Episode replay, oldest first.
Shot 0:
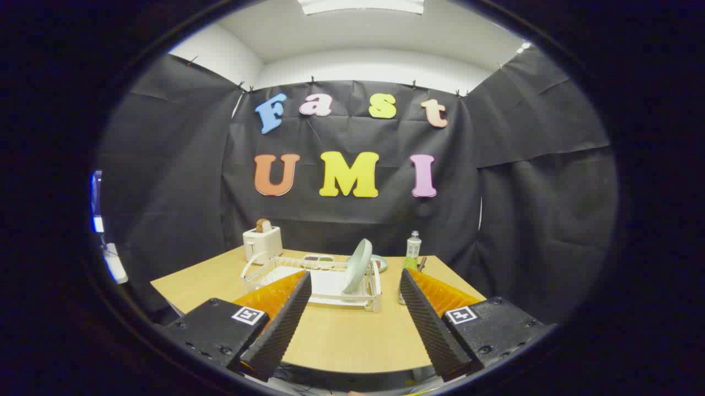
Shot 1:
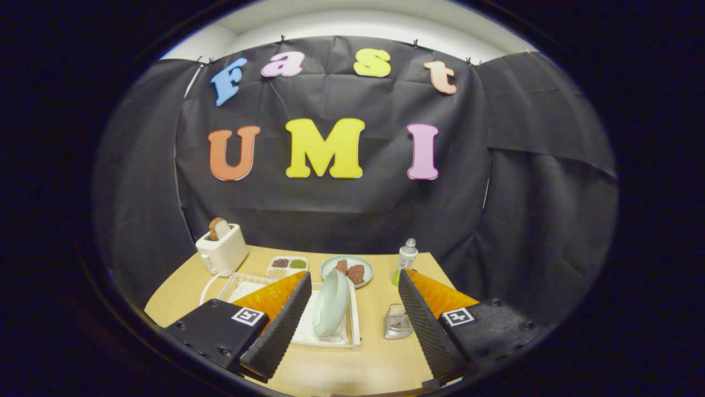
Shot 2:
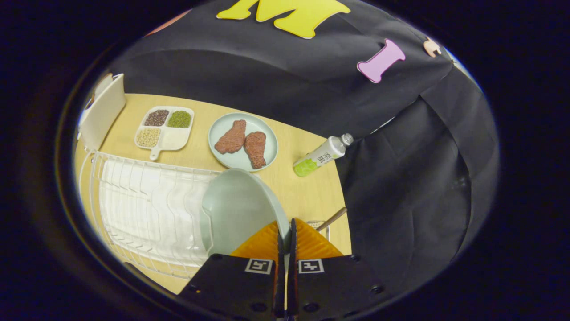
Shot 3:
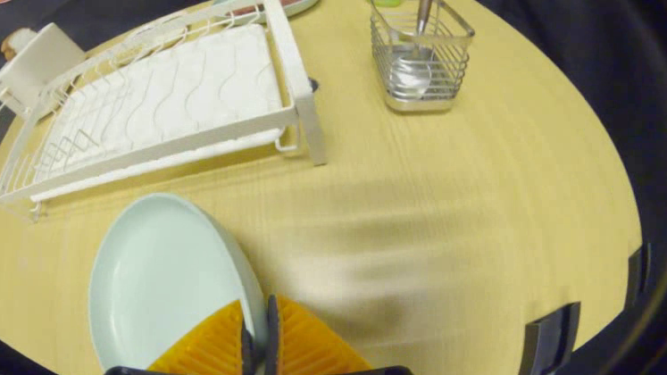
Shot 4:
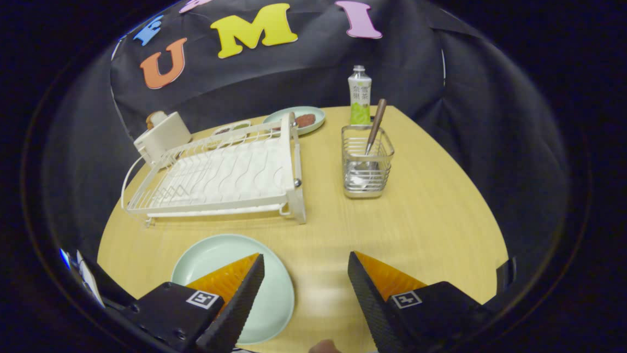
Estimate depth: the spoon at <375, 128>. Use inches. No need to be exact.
It's 11 inches away.
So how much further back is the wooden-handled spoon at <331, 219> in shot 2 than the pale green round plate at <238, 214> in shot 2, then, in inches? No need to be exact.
3 inches behind.
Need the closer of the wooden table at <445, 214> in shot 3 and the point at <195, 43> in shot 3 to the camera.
The wooden table at <445, 214> in shot 3 is nearer the lens.
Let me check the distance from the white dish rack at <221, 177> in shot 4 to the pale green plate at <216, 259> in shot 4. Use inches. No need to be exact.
Roughly 9 inches.
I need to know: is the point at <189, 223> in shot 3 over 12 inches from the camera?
no
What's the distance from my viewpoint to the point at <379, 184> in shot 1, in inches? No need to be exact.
I'd estimate 31 inches.
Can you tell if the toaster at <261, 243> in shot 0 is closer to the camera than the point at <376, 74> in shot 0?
yes
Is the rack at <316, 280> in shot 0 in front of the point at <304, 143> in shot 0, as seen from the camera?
yes
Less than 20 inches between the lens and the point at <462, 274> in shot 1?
no
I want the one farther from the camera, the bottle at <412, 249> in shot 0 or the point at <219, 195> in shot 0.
the point at <219, 195> in shot 0
